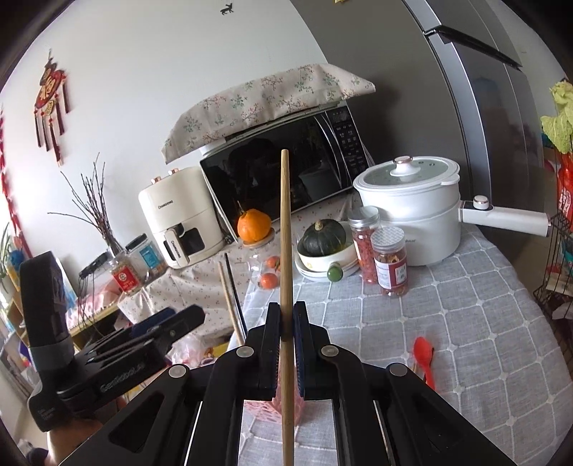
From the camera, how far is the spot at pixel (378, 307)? approximately 0.362 metres
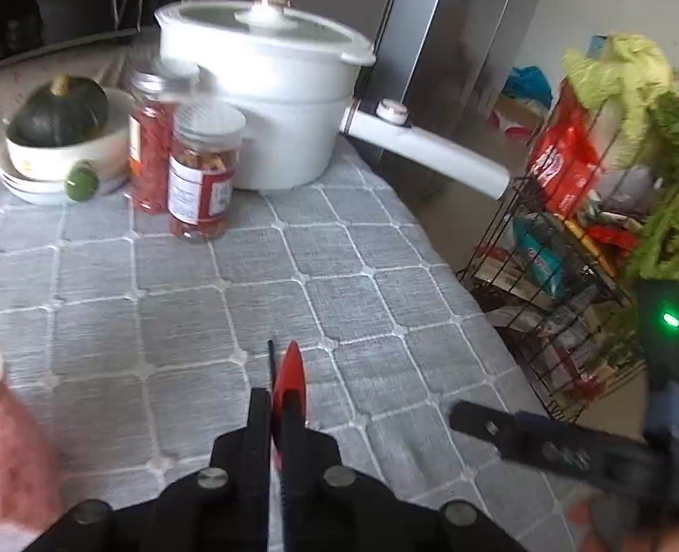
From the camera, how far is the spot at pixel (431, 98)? approximately 0.647 metres
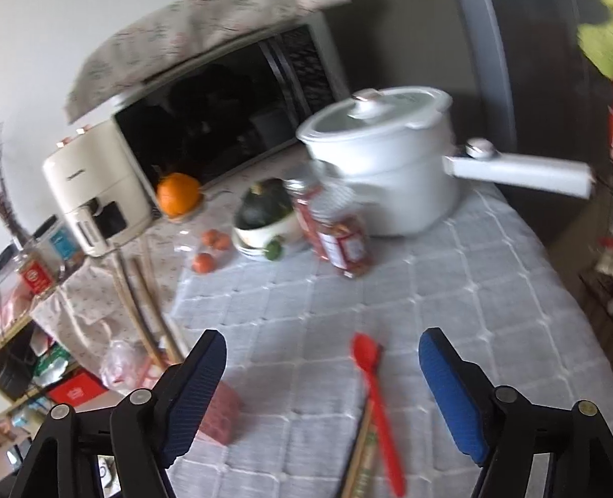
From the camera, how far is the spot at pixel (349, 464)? approximately 0.233 metres
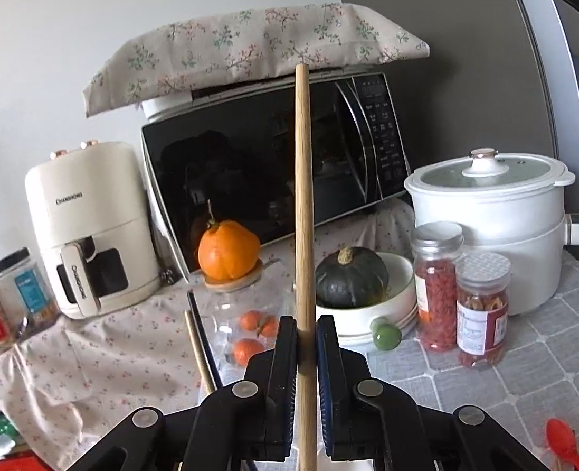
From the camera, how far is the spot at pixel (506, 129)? approximately 0.511 metres
